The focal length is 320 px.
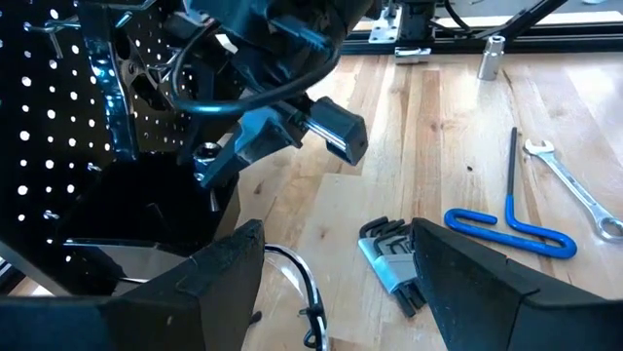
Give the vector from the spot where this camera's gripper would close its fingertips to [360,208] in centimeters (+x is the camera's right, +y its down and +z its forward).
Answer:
(3.9, 1.2, 22.2)

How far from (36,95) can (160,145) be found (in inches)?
5.34

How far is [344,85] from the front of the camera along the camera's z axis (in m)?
0.529

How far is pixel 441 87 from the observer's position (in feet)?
1.581

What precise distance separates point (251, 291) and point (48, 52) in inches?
9.77

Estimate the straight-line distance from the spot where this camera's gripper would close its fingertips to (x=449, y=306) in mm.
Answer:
40

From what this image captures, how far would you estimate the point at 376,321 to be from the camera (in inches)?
9.72

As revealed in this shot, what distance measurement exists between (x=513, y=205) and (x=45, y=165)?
1.292 feet

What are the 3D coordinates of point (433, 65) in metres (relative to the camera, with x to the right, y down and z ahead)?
(0.204, -0.191, 0.534)

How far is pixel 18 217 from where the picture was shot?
0.201 m

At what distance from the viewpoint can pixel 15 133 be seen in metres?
0.202

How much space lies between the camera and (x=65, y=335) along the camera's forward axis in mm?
36

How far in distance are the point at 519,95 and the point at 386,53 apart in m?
0.242

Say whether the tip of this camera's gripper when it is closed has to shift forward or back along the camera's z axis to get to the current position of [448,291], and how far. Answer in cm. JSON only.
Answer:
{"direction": "back", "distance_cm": 2.7}

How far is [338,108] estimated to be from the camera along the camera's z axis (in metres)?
0.193

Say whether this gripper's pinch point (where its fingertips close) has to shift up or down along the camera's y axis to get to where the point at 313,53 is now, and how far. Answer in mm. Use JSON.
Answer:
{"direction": "up", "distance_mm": 103}

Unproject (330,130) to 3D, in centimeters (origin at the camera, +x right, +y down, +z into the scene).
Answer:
(1.0, -2.9, 18.9)

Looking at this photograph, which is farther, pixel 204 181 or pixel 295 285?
pixel 295 285

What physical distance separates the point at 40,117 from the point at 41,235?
0.082 m

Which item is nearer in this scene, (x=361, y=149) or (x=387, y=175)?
(x=361, y=149)

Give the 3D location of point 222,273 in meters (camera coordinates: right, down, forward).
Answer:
(-0.019, 0.020, 0.067)

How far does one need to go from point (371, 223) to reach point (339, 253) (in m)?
0.042

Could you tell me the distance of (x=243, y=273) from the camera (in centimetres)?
8.1

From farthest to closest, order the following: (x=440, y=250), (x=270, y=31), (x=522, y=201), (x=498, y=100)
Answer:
(x=498, y=100) > (x=522, y=201) > (x=270, y=31) > (x=440, y=250)

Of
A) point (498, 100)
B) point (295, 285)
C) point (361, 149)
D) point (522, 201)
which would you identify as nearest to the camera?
point (361, 149)

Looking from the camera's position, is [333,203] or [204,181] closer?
[204,181]

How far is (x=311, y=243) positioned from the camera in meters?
0.308
